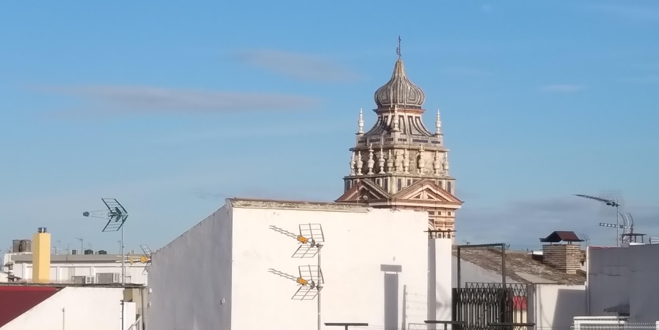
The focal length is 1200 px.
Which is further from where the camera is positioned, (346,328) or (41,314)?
(41,314)

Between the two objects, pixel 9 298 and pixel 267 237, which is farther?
pixel 9 298

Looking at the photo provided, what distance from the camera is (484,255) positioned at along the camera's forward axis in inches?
2059

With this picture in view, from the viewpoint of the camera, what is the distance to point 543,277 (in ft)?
157

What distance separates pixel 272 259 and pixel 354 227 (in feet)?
9.24

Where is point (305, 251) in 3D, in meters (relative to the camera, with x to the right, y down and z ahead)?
(-0.70, 2.52, 35.14)

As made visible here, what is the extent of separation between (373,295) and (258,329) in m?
3.93

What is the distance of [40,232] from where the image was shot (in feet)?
172

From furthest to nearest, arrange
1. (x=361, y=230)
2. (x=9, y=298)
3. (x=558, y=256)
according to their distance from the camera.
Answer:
1. (x=558, y=256)
2. (x=9, y=298)
3. (x=361, y=230)

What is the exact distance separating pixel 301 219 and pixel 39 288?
1546cm

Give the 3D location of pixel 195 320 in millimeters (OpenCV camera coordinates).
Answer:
(-4112, 4758, 36724)

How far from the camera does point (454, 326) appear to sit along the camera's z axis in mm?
37788

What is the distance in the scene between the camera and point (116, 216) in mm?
58235

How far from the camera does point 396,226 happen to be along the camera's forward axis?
36.9 m

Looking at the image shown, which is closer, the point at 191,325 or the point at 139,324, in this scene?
the point at 191,325

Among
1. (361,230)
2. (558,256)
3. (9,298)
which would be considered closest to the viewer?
(361,230)

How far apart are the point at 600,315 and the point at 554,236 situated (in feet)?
38.6

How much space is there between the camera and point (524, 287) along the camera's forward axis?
42.9m

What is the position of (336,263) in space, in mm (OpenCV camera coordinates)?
(200, 2934, 35803)

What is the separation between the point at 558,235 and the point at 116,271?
35.4 m

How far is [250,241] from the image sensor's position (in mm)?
34675

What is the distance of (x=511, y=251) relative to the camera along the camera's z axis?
58.2 metres

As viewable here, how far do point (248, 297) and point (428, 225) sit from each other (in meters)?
8.26
